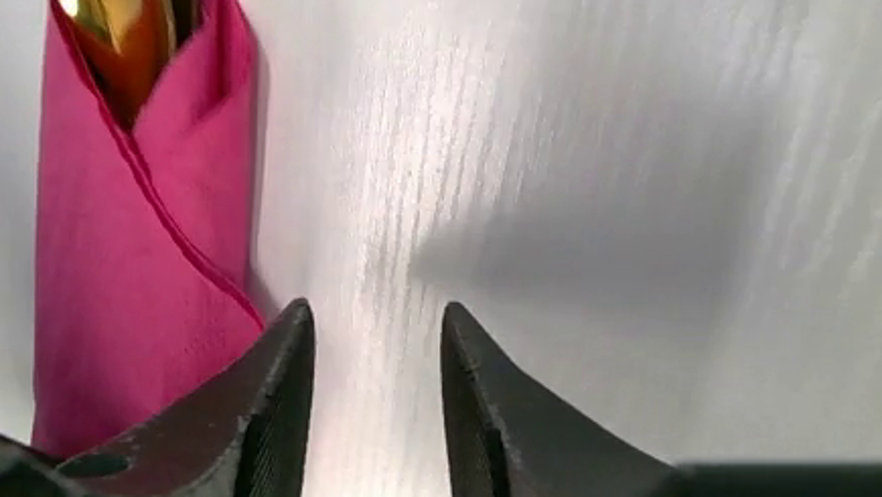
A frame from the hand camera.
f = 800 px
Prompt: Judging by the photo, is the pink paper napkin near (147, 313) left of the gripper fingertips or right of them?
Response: left

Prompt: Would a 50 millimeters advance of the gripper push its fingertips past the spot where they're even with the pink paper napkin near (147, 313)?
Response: yes

